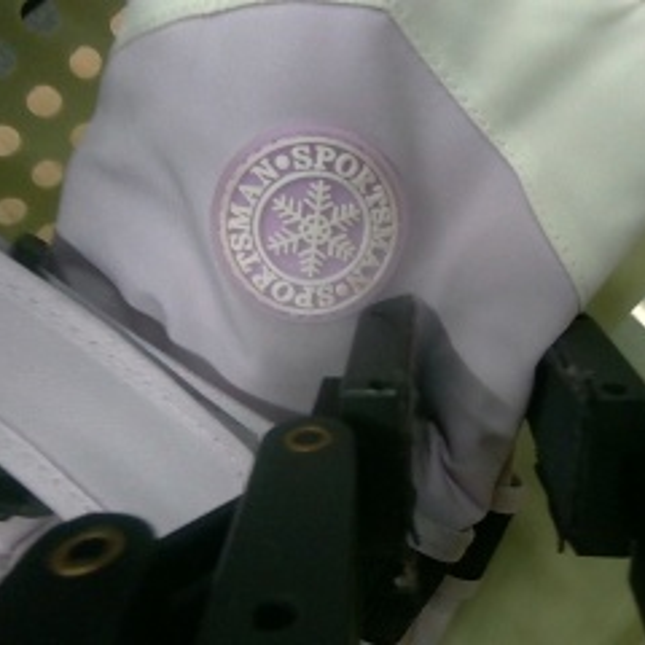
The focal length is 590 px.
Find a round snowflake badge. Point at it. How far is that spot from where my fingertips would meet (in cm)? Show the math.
Where the fingertips would meet: pixel (458, 366), depth: about 11.2 cm
Round snowflake badge: pixel (307, 221), depth: about 9.1 cm
Forward = object depth - fingertip depth = 9.1 - 11.2 = -2.1 cm
Right of the fingertips: about -2.5 cm
Down from the fingertips: about -2.4 cm
Distance = sqrt(forward^2 + right^2 + down^2) = sqrt((-2.1)^2 + (-2.5)^2 + (-2.4)^2) = 4.1 cm
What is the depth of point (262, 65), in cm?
8.6
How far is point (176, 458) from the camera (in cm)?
9.1
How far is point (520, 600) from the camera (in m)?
0.146
